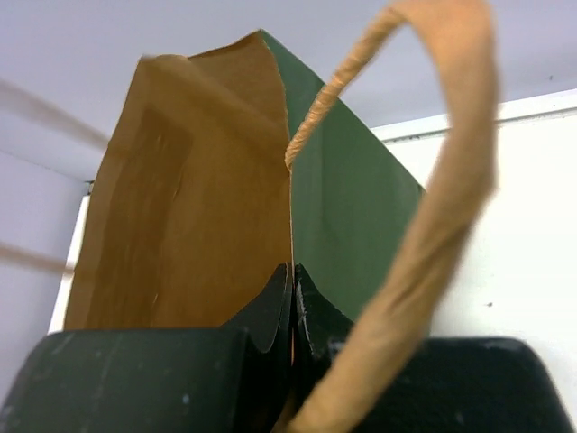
depth diff pixel x=11, y=99 - pixel x=239, y=377 (millimeters):
480
pixel x=225, y=391 range from camera (millimeters):
32
closer to viewer pixel x=274, y=323 vs pixel x=551, y=373:
pixel x=274, y=323
pixel x=274, y=323 distance from pixel x=239, y=377 (millimeters):
49
